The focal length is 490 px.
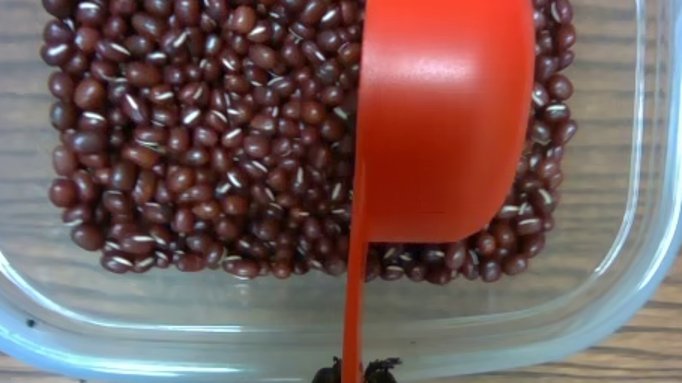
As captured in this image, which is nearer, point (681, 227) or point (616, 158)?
point (681, 227)

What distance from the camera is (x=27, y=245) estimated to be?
163mm

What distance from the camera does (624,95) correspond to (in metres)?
0.18

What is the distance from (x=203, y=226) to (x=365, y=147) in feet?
0.18

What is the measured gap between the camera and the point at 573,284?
0.18 meters

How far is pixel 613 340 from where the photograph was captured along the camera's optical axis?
18.0 cm

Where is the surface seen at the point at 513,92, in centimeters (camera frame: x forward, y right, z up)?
(9.4, 3.3, 1.9)

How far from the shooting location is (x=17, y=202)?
16.3cm

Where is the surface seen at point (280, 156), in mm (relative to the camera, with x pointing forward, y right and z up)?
(125, -15, 9)

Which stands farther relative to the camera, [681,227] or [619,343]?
[619,343]

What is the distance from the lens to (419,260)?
129 mm

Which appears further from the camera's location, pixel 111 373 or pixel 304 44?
pixel 304 44

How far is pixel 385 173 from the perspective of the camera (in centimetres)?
9.5

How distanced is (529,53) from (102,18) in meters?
0.10

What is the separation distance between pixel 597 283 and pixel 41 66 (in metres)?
0.21

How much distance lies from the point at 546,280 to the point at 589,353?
0.04 metres

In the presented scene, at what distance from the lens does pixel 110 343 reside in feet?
0.55

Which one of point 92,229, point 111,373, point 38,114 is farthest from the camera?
point 38,114

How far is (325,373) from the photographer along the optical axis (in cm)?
8.7

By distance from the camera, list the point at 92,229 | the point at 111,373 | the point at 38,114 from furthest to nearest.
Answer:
1. the point at 38,114
2. the point at 92,229
3. the point at 111,373

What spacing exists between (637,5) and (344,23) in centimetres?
12.3

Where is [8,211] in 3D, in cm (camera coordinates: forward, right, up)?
(16.3, -10.8, -0.6)

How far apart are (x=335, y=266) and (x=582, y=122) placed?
11.2 cm
